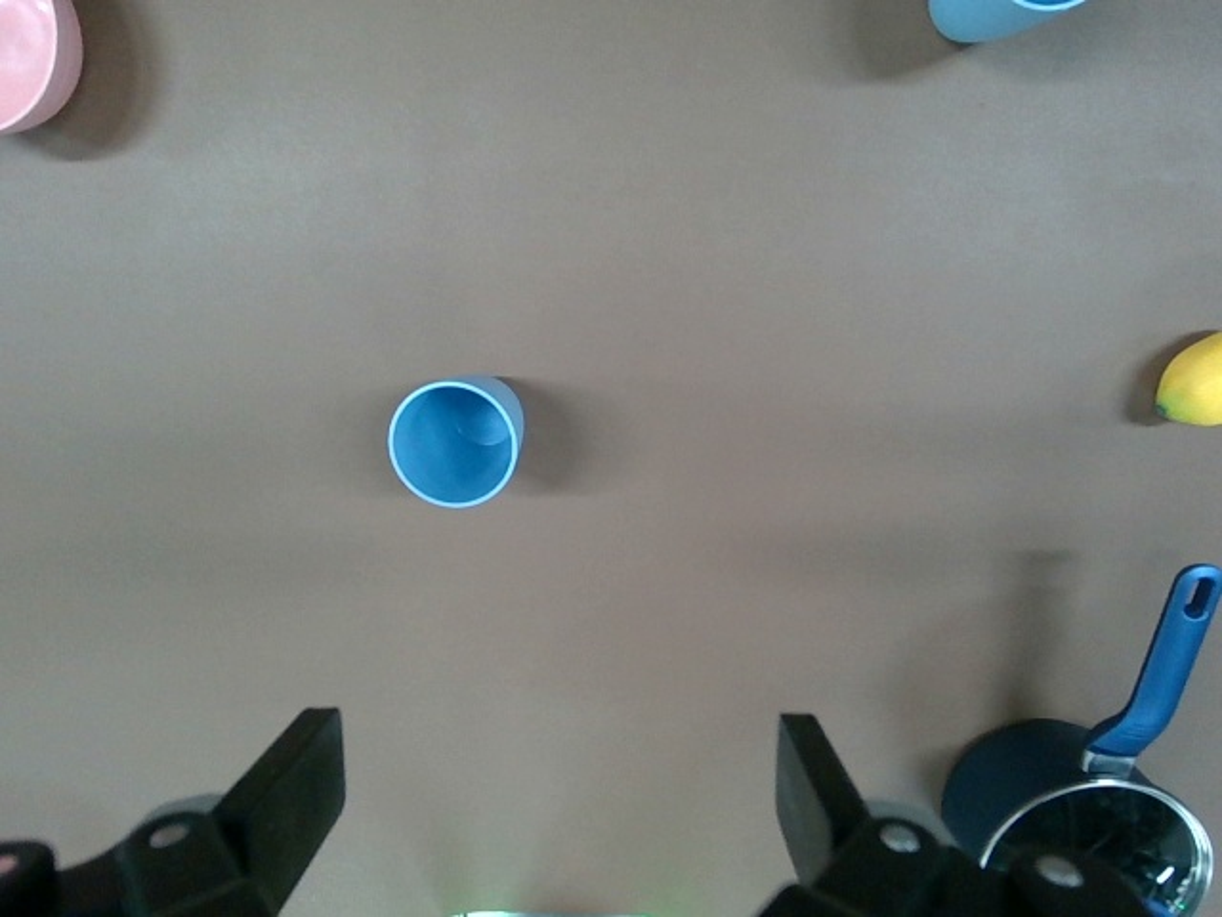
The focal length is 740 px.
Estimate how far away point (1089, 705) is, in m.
0.603
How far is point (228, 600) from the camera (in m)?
0.595
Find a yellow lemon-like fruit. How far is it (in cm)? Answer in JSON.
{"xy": [1192, 379], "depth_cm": 49.2}
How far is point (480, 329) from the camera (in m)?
0.534
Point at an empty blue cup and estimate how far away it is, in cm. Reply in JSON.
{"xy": [455, 440], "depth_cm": 53.5}
